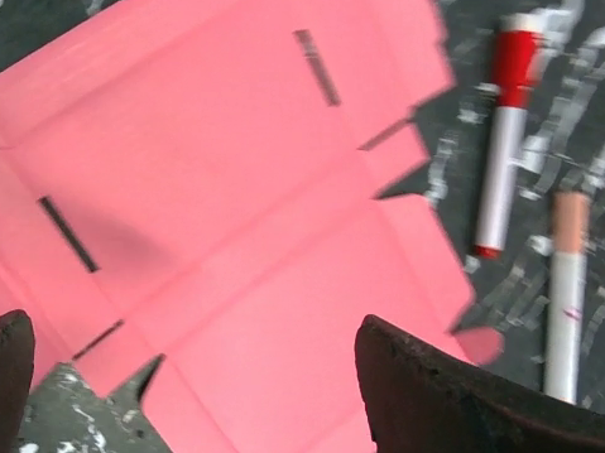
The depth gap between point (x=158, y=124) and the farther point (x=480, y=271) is 0.09m.
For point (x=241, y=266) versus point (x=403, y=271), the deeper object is point (x=403, y=271).
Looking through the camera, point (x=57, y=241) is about 0.20m away.
